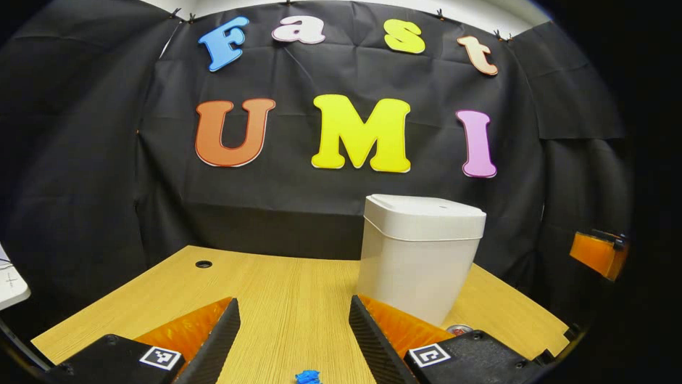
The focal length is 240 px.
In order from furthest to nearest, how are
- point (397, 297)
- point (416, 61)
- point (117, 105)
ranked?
point (416, 61) → point (117, 105) → point (397, 297)

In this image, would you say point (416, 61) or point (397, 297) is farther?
point (416, 61)

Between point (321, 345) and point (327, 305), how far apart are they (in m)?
0.14

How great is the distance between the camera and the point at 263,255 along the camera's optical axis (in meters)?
0.66

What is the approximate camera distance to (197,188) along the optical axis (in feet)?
2.06

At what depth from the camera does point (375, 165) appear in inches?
28.42

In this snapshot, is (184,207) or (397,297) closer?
(397,297)

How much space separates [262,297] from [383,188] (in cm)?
49.9

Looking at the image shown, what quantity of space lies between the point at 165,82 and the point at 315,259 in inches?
35.53

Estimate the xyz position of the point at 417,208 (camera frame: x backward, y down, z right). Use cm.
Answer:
(-29.5, 2.3, 10.3)

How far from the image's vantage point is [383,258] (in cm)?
30.4

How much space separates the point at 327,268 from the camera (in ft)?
2.05

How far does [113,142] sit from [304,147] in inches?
25.58

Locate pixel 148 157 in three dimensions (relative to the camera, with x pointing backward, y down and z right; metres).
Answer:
(-0.577, -0.150, -0.636)

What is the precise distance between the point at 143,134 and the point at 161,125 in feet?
0.28

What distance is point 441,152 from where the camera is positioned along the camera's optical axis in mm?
737

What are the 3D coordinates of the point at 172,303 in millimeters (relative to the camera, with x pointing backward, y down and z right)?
(-312, 247, -319)

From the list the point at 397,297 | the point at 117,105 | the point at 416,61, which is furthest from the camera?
the point at 416,61

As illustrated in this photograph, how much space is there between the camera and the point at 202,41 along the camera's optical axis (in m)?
0.63

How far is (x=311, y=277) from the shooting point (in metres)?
0.56

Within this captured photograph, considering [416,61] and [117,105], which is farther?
[416,61]

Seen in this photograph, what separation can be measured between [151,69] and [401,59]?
965 mm

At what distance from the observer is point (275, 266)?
1.947 feet
